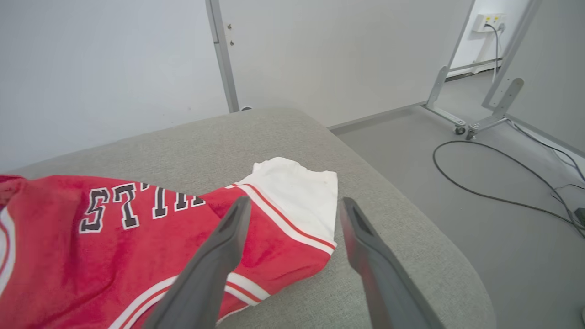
Prompt: Say the depth of the spot at x=418, y=35. Measure in cm. Tell me briefly.
Response: About 78.8 centimeters from the camera.

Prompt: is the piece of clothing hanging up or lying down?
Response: it's lying down on the table.

Prompt: I'd like the distance from the camera to the garment located at x=137, y=256. Measure in cm. Tell me briefly.
Response: Its depth is about 20.1 centimeters.

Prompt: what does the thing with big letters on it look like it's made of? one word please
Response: fabric

Prompt: Tell me the distance from the viewpoint to the spot at x=205, y=61. Measure in cm. Tell me briefly.
Response: Roughly 53.7 centimeters from the viewpoint.

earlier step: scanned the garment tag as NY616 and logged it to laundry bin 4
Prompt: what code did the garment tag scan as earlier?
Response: it was NY616

Prompt: Tell me the distance from the viewpoint to the spot at x=172, y=161. Measure in cm. Tell me briefly.
Response: 33.4 centimeters.

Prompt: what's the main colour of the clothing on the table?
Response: it's mostly red.

